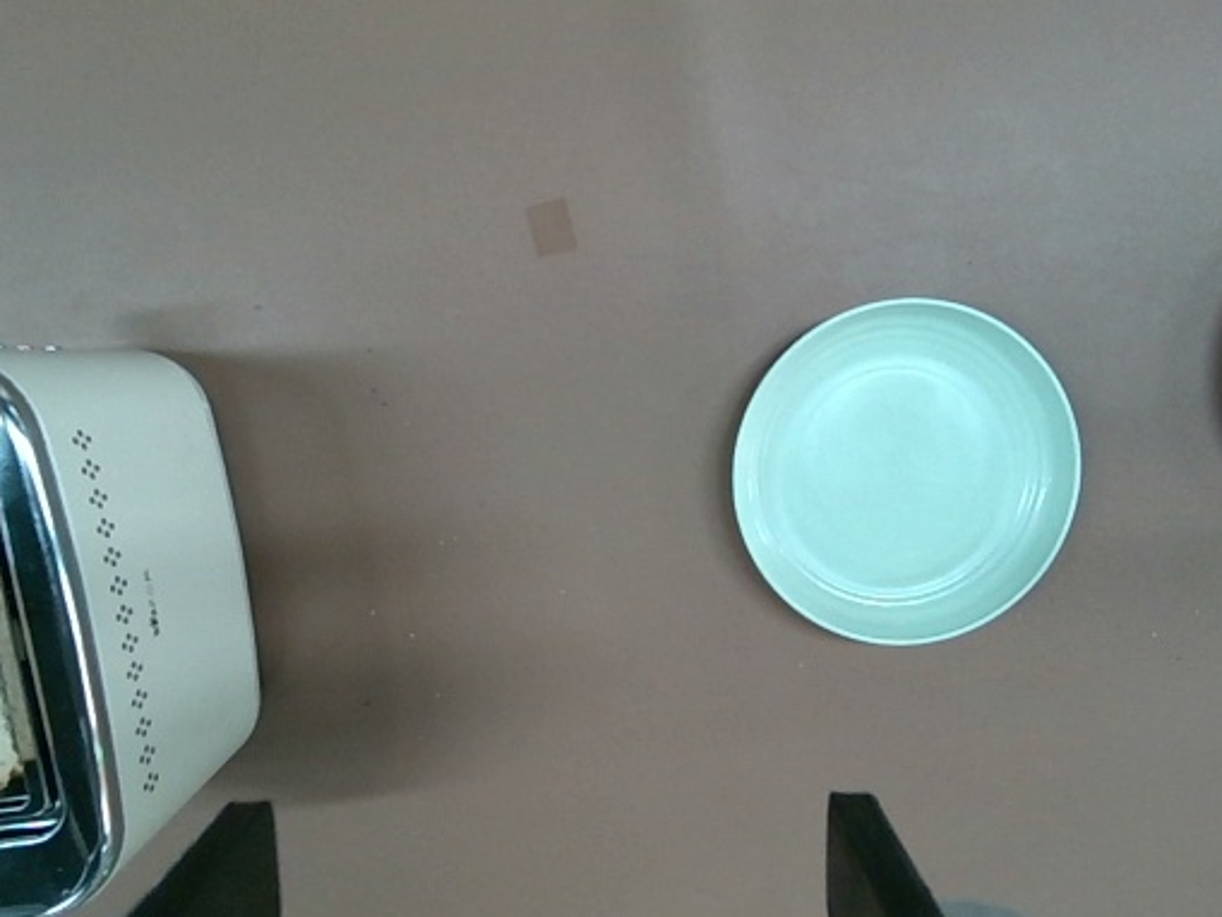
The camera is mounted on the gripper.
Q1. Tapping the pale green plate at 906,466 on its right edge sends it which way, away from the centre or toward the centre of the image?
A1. Toward the centre.

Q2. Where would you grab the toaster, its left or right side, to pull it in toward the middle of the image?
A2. Right.

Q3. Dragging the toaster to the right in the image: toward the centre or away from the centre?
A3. Toward the centre.

